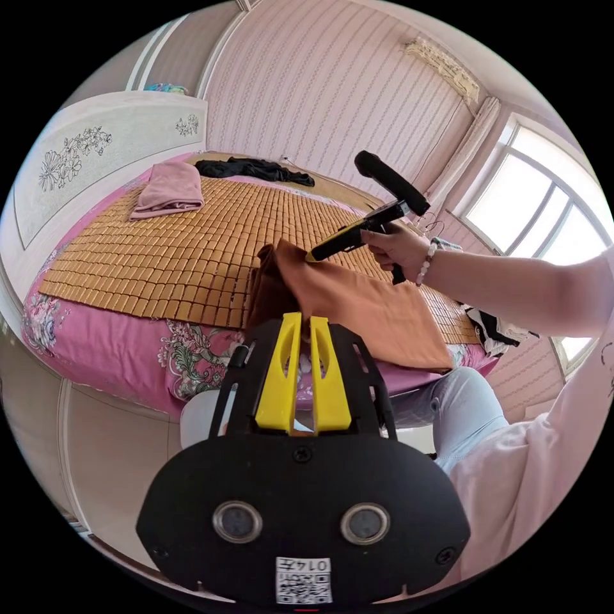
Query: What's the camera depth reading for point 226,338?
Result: 28.3 cm
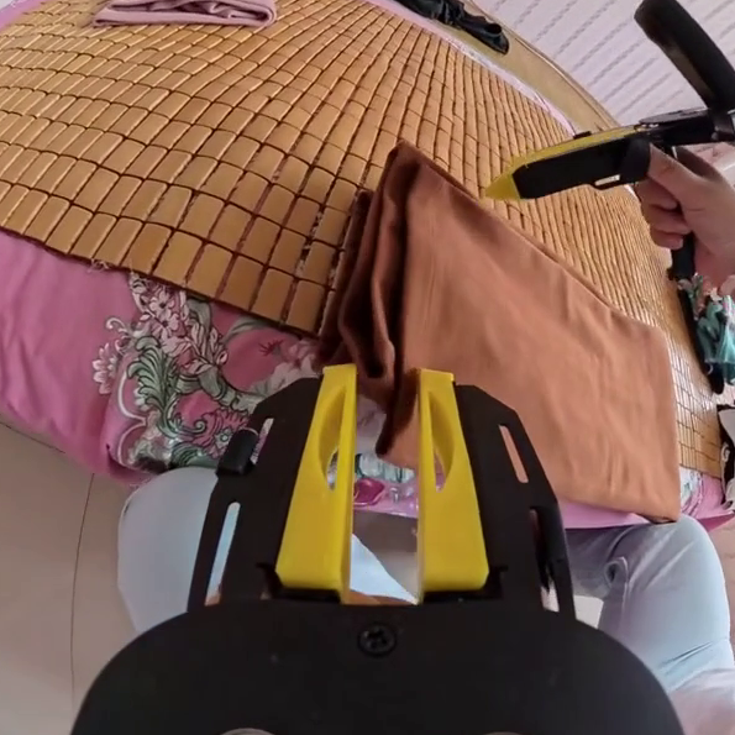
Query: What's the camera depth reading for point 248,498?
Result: 7.5 cm
